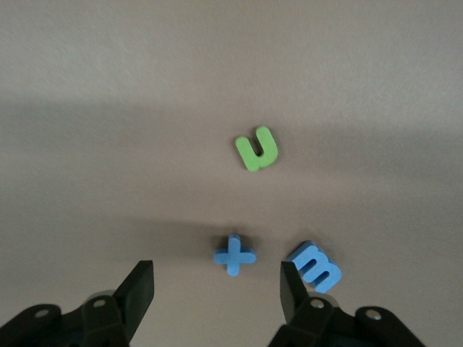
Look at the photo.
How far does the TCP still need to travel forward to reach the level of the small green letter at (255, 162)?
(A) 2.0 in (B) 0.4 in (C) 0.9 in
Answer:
C
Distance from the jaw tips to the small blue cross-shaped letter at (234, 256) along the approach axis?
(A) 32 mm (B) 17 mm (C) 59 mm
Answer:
A
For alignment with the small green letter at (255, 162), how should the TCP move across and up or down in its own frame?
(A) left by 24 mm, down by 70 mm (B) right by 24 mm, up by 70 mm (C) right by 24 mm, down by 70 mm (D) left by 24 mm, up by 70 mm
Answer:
B
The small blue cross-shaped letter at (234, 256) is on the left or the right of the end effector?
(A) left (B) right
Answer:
B
